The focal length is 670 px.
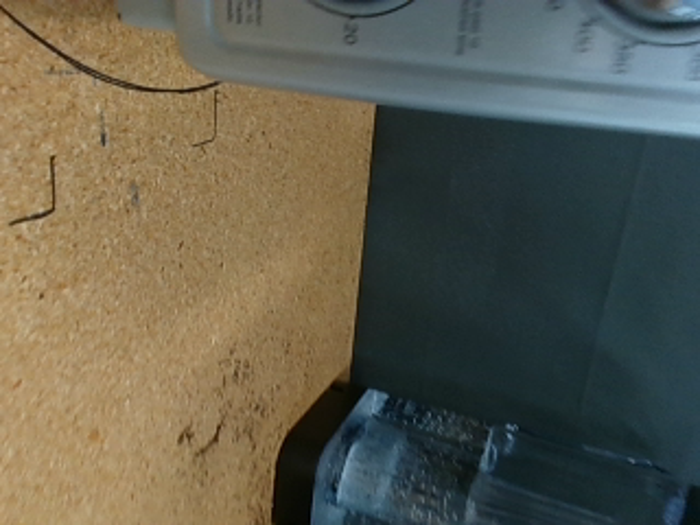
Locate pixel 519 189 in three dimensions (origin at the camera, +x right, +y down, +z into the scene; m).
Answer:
(0.116, -0.051, 0.488)

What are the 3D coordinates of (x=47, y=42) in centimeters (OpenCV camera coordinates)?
(-9.8, -6.8, 21.1)

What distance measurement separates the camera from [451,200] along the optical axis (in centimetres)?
51.0

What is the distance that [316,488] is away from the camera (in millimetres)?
463

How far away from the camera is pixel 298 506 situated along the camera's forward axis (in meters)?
0.469

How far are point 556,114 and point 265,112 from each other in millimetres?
237

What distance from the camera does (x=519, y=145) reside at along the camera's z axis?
48.0 centimetres

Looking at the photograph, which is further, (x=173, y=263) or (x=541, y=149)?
(x=541, y=149)

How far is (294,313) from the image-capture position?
44.3 centimetres

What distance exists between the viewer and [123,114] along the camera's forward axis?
25.1 cm

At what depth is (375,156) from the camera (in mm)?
521

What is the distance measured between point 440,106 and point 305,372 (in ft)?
1.202

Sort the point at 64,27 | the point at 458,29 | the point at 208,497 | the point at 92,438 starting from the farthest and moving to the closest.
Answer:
the point at 208,497 > the point at 92,438 > the point at 64,27 > the point at 458,29

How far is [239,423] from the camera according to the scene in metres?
0.400

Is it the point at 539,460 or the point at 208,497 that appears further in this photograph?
the point at 539,460

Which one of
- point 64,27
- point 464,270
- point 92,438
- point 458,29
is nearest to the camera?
point 458,29

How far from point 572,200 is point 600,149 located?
39mm

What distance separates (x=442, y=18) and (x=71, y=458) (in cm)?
21.9

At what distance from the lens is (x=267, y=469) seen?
45.6 centimetres

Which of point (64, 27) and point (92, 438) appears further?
point (92, 438)

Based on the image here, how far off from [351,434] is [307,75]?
1.276 feet

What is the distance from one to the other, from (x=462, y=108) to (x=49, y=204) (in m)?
0.152

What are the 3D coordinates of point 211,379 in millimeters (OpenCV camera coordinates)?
(-79, 63, 354)
